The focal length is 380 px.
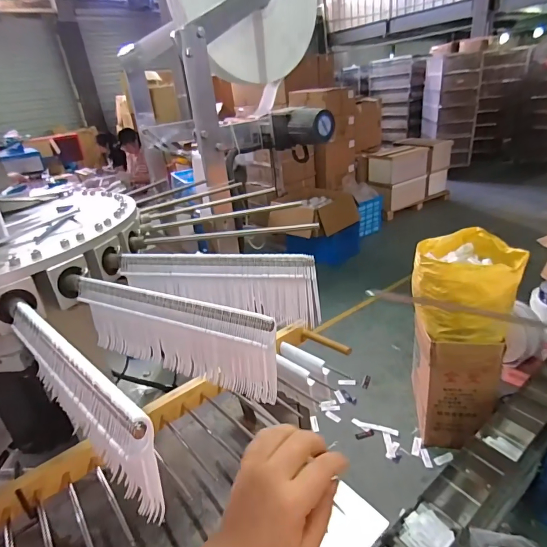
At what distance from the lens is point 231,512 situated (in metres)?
0.294

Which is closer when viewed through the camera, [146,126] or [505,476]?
[146,126]

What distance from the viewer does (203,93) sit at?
0.748 m

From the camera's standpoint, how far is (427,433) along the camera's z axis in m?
1.590

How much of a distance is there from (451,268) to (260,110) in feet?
2.703

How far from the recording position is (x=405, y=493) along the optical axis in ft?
5.058

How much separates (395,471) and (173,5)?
1.769 m

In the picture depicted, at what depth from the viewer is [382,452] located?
164.7cm

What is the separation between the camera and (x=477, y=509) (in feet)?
3.522

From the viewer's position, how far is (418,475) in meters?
1.551

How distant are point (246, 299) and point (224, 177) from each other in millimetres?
498

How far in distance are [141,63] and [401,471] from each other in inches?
68.03

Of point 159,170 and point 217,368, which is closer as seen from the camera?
point 217,368

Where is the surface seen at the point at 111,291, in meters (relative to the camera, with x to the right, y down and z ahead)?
(-0.147, 0.017, 0.342)

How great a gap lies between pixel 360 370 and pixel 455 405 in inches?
24.11

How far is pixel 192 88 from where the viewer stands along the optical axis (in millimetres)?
730

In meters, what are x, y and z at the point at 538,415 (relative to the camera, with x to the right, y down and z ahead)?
(0.965, 0.517, 1.373)

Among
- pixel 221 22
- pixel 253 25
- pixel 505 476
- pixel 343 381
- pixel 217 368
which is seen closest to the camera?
pixel 217 368

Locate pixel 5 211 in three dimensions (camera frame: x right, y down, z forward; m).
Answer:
(-0.362, -0.084, 0.509)

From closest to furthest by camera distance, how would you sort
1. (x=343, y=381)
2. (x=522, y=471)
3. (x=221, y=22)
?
1. (x=221, y=22)
2. (x=522, y=471)
3. (x=343, y=381)

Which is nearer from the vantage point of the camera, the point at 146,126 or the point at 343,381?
the point at 146,126

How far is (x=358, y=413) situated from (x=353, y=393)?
0.393 ft

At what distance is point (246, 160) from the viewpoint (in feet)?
3.355
